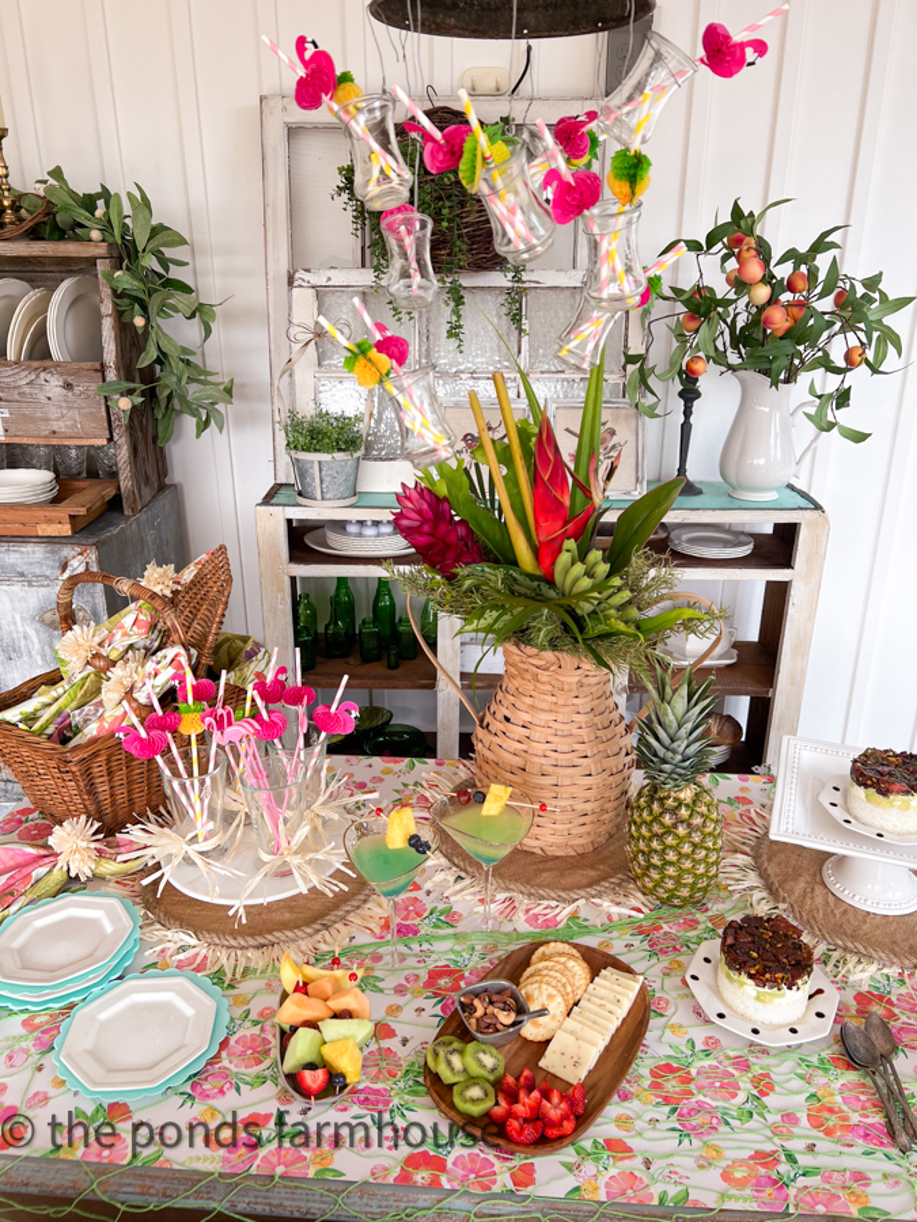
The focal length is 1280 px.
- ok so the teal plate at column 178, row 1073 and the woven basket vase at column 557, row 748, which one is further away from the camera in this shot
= woven basket vase
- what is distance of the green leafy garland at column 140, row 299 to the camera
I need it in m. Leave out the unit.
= 3.20
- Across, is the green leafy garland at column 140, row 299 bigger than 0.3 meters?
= no
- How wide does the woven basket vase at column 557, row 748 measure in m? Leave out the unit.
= 0.25
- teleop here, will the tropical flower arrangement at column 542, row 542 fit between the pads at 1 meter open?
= yes
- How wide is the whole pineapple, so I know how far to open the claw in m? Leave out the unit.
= 0.12
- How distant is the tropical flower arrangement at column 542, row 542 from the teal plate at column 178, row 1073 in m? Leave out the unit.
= 0.89
